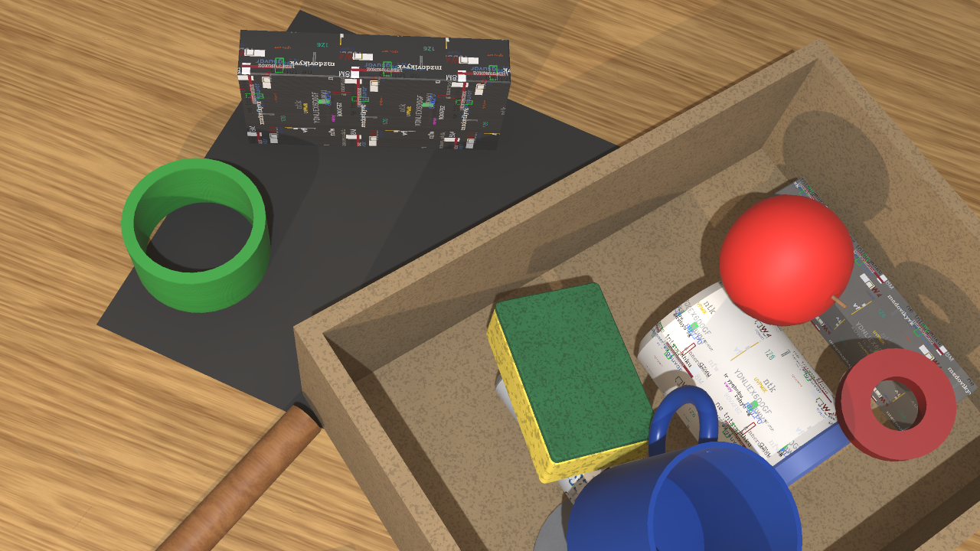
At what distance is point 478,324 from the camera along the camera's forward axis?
77.3 cm

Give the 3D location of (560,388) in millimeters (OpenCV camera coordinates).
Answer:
(40, 65, 654)

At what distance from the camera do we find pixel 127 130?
31.88 inches

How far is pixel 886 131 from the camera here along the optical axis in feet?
2.402

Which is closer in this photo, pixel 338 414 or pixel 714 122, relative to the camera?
pixel 338 414

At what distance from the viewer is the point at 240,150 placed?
81.2 cm

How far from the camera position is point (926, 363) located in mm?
670

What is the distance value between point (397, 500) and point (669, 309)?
0.880 ft

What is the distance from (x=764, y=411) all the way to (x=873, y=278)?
0.160 m

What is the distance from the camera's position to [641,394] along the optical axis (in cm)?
66.1

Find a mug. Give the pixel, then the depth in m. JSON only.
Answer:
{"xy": [691, 497], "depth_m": 0.659}

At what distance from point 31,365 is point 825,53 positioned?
55.9 centimetres

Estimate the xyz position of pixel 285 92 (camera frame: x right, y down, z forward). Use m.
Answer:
(-0.136, -0.122, 0.756)

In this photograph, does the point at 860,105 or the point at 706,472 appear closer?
the point at 706,472

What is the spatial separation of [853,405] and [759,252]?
10.9 cm

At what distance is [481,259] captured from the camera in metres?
0.689

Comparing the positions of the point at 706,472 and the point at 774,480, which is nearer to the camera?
the point at 774,480

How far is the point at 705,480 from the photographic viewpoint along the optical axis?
63.4 centimetres
